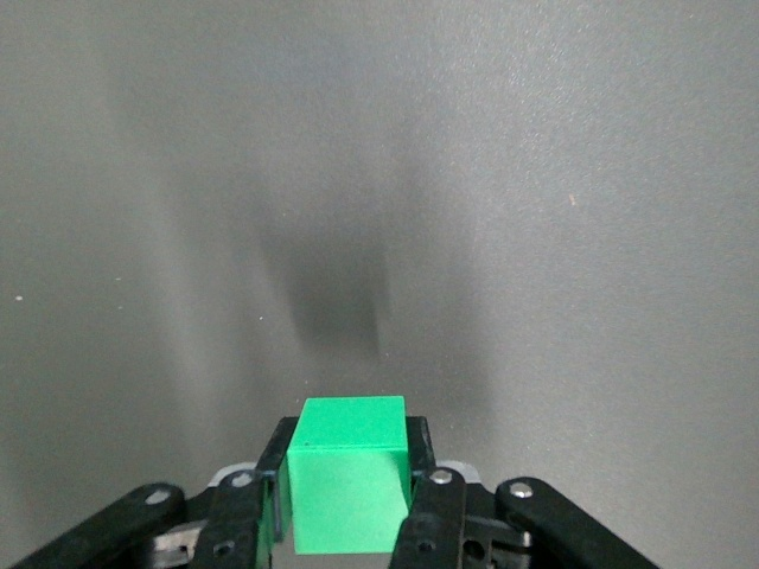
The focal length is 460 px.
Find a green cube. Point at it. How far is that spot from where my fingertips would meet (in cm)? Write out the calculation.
Where the fingertips would meet: at (354, 463), depth: about 16.4 cm
Green cube: at (349, 445), depth: about 13.0 cm
Forward = object depth - fingertip depth = 13.0 - 16.4 = -3.4 cm
Right of the fingertips: about 0.1 cm
Down from the fingertips: about -1.8 cm
Total distance = sqrt(forward^2 + right^2 + down^2) = sqrt((-3.4)^2 + 0.1^2 + (-1.8)^2) = 3.8 cm
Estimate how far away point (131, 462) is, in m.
0.234
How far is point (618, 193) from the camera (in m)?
0.184
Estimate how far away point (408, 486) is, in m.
0.130
